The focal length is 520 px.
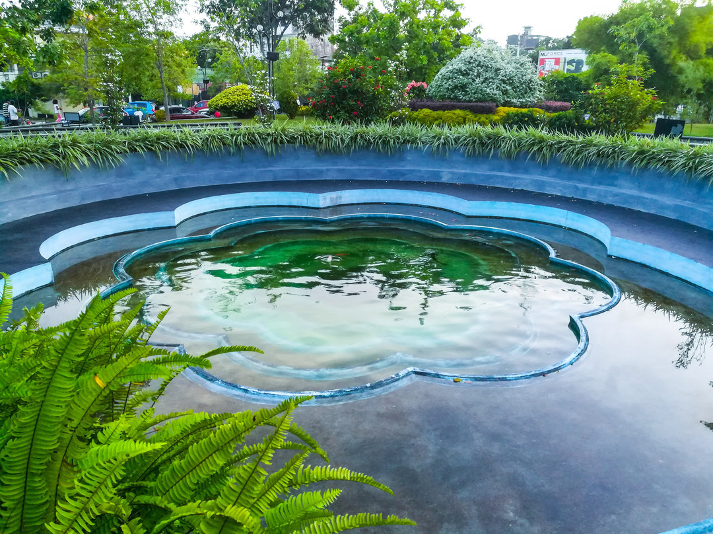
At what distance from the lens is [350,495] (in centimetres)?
315

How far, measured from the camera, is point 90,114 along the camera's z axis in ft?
73.6

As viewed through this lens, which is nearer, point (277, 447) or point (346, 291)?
point (277, 447)

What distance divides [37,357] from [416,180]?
10273mm

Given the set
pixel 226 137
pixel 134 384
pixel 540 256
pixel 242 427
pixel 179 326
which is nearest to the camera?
pixel 242 427

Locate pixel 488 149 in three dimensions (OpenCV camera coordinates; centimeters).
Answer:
(287, -256, 1126)

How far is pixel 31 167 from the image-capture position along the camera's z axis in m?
8.95

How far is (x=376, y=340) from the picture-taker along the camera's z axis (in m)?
5.49

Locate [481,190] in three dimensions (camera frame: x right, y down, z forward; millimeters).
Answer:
(2622, -1598, 10844)

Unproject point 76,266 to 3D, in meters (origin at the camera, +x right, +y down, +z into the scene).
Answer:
(-3.93, 0.00, 7.27)

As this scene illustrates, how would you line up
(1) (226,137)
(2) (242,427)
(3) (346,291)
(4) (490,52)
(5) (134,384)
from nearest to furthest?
(2) (242,427) < (5) (134,384) < (3) (346,291) < (1) (226,137) < (4) (490,52)

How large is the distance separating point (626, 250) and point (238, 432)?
7508mm

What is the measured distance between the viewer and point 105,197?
9.96 m

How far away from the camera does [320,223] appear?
948 centimetres

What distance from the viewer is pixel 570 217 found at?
917cm

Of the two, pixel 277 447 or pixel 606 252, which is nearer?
pixel 277 447

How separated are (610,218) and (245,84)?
20968 millimetres

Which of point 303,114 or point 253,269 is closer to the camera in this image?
point 253,269

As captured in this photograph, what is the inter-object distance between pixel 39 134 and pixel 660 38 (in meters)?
29.5

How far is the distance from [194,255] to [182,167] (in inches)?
148

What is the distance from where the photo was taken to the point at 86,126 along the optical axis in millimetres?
17375

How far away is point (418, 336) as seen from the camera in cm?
556

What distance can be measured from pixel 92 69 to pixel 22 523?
2532cm
